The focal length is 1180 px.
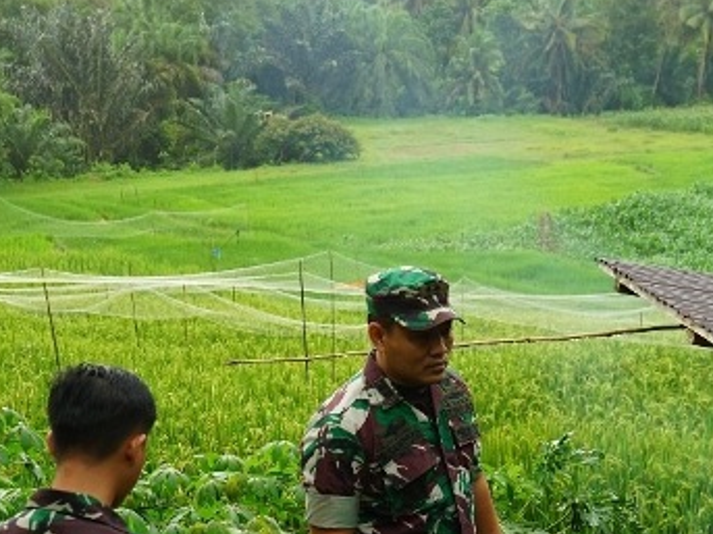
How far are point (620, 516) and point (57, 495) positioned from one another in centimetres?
317

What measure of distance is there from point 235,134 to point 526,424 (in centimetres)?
974

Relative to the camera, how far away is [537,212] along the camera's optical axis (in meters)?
14.1

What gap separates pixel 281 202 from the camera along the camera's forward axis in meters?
14.4

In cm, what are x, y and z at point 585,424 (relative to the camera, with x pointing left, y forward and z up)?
(-119, 603, -82)

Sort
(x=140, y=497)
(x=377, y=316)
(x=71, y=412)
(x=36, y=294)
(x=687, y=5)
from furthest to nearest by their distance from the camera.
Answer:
(x=687, y=5) → (x=36, y=294) → (x=140, y=497) → (x=377, y=316) → (x=71, y=412)

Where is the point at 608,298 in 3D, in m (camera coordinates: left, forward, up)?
(-1.96, 9.07, -0.24)

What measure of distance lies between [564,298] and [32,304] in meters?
4.13

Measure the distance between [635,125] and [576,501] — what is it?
13183 mm

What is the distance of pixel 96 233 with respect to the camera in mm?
12730

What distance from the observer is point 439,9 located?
64.6 ft

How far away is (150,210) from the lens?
13877 mm

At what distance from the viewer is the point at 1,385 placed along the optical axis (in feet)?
23.1

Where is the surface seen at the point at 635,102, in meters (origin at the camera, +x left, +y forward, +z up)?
(-4.10, 17.19, 2.41)

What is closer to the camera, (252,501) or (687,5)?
(252,501)

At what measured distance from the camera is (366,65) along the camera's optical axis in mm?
17541

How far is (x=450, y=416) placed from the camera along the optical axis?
207 cm

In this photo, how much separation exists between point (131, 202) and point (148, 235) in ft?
3.86

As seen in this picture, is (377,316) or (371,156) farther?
(371,156)

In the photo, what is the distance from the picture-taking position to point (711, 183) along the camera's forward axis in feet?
47.2

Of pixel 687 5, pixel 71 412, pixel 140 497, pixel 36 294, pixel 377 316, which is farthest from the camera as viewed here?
pixel 687 5

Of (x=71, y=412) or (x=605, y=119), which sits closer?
(x=71, y=412)

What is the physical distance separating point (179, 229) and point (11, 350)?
5.30 m
